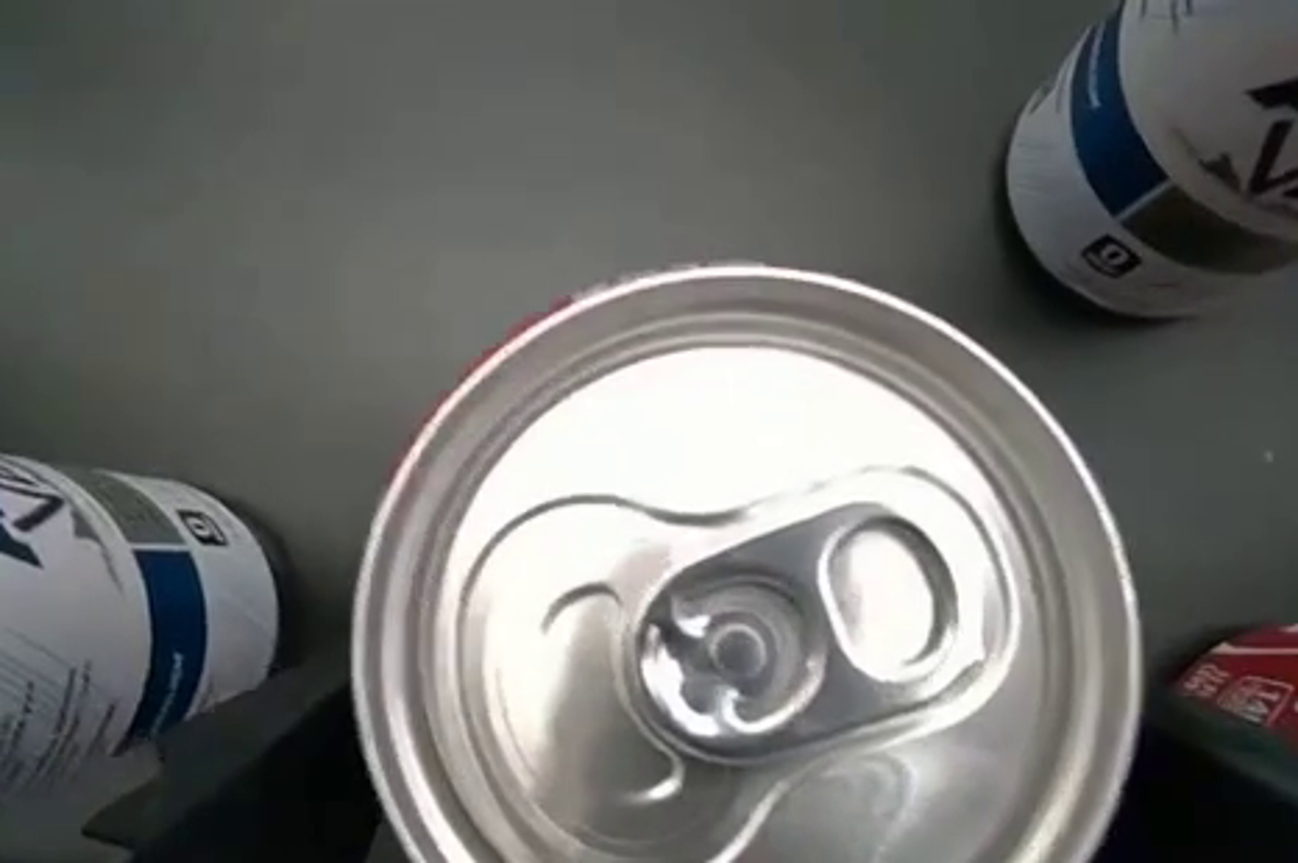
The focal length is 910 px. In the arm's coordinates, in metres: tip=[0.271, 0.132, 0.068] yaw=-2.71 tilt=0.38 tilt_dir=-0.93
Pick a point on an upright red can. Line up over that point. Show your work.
Upright red can: at (742, 641)
Spot straight below the gripper: (707, 657)
Offset right in the image: about 0.002 m
Offset up in the image: about 0.008 m
Image right, in the arm's axes = (cos(yaw), sin(yaw)) = (cos(-2.71), sin(-2.71)) = (-0.908, -0.418)
Image up, in the arm's axes = (-sin(yaw), cos(yaw)) = (0.418, -0.908)
Move = offset right * image right + offset up * image up = 0.002 * (-0.908, -0.418) + 0.008 * (0.418, -0.908) = (0.002, -0.008) m
Goal = tip + move = (0.271, 0.132) + (0.002, -0.008) = (0.273, 0.124) m
Distance to move = sqrt(0.002^2 + (-0.008)^2) = 0.008 m
Lined up to begin with (within 0.02 m)? 0.008 < 0.02, so yes
